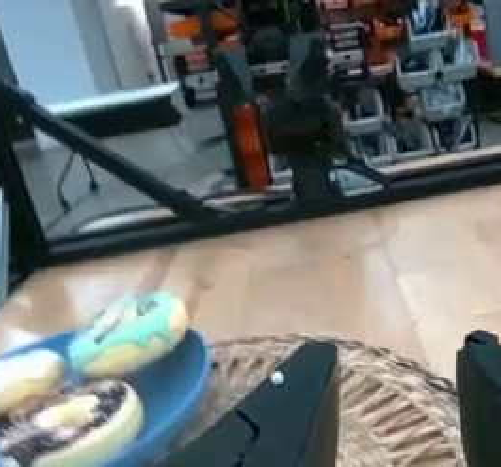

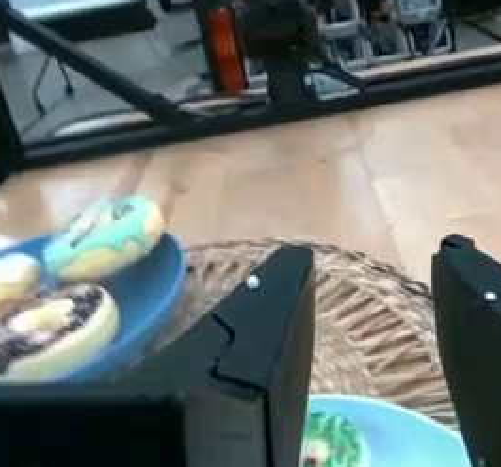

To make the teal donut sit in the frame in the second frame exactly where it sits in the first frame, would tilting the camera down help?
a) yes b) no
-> b
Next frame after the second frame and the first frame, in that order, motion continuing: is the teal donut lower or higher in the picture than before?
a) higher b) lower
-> b
